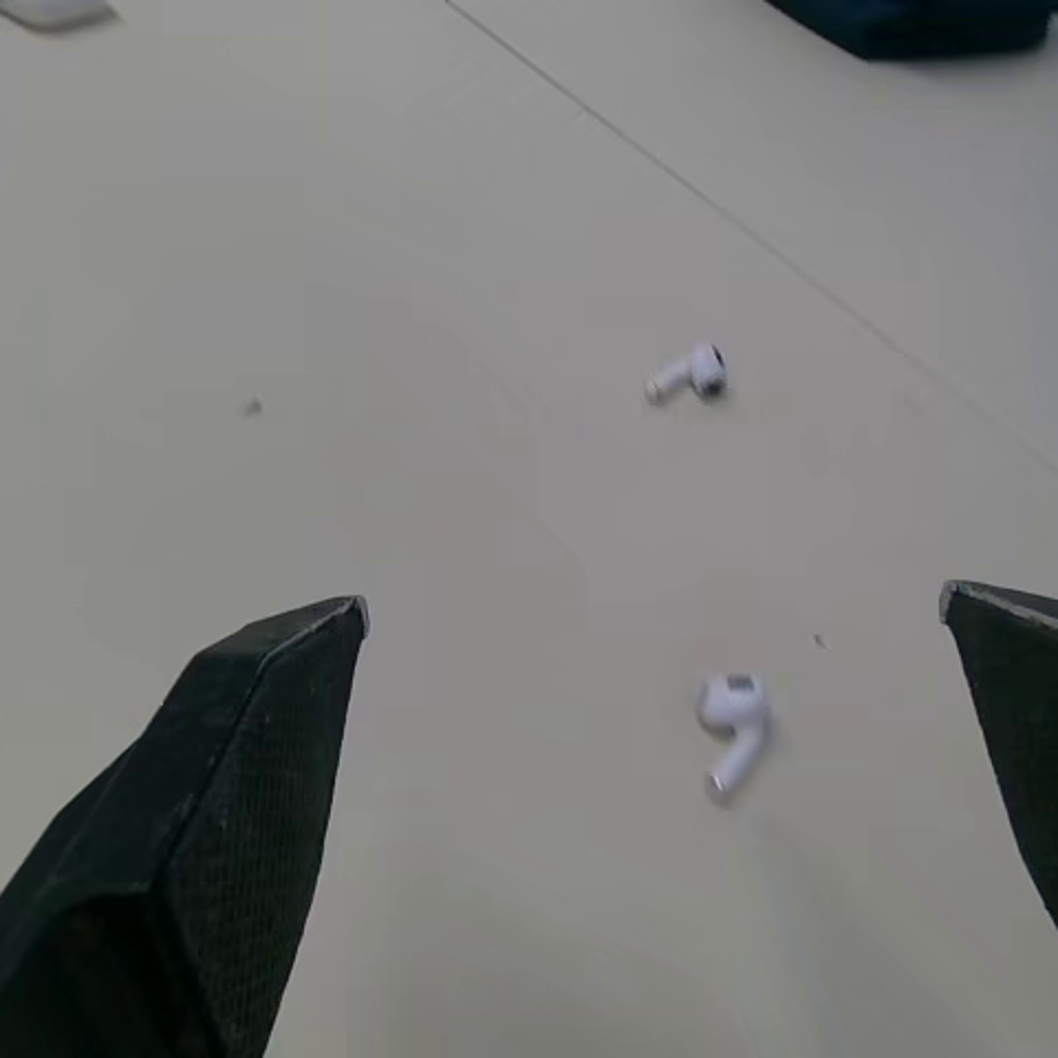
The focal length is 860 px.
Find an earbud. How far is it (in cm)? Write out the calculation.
Position in the image: (702, 369)
Endpoints: (656, 375), (724, 369)
Apparent span = √((724 − 656)² + (375 − 369)²) = 68 px
Physical span ≈ 2.3 cm
Depth = focal length × physical span / apparent span = 860 × 2.3 / 68 = 29.1 cm
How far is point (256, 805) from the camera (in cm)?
6.9
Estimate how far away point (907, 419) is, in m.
0.310
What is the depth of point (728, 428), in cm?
29.1
